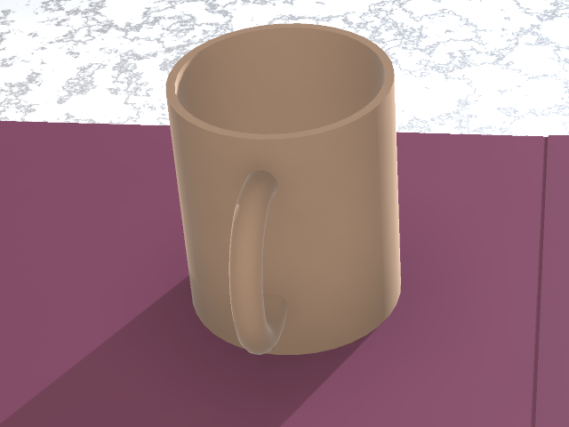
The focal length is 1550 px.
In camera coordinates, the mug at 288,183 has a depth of 18.8 inches.
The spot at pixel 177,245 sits 22.5 inches from the camera.
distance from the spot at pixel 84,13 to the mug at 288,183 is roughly 128.1 inches
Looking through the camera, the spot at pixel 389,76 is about 19.4 inches away.
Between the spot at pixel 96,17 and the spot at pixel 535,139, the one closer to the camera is the spot at pixel 535,139.
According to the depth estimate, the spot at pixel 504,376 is 19.7 inches from the camera.
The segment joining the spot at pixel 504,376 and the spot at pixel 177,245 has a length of 5.4 inches.
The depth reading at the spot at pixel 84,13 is 144.2 inches.
